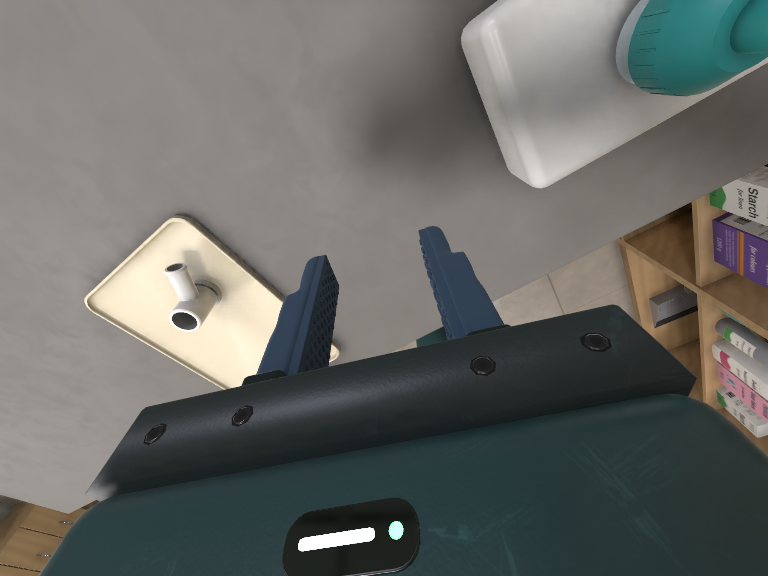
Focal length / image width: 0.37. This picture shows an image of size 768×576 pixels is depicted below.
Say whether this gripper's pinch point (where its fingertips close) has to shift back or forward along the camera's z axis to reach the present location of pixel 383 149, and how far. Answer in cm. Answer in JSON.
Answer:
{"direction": "forward", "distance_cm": 9.4}

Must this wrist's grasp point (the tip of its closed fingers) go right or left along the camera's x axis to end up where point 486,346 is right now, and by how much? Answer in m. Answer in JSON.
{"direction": "right", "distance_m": 0.024}

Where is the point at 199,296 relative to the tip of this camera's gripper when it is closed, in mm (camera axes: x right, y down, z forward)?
(-169, 22, 133)

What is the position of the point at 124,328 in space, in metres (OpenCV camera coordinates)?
(-0.276, 0.043, 0.325)

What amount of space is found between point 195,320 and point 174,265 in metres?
0.06

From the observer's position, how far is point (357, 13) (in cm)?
19.9

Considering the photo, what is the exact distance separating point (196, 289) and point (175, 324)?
36mm

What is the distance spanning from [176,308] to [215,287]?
42mm

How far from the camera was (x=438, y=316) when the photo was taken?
349mm

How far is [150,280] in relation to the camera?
0.978 ft

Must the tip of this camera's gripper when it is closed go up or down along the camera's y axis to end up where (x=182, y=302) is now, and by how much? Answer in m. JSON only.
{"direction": "down", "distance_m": 0.027}

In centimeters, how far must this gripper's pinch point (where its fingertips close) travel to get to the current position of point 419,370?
9.6

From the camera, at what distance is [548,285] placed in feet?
4.55

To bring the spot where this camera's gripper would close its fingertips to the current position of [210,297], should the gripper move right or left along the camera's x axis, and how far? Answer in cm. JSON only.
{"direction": "left", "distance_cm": 16.4}

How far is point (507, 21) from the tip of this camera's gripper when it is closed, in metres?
0.14

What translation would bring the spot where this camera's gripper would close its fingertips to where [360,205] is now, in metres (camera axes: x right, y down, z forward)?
(-0.017, -0.059, 0.119)

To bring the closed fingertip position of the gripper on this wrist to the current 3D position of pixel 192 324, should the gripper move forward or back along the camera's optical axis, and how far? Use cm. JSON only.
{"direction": "forward", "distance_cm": 13.3}

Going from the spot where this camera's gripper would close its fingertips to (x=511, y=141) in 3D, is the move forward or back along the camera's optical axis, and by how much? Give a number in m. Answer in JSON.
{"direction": "forward", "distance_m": 0.054}

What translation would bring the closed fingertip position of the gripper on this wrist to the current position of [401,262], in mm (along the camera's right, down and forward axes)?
(21, -11, 154)

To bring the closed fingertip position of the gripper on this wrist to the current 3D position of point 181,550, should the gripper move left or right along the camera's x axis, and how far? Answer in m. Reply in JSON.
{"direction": "left", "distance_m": 0.027}
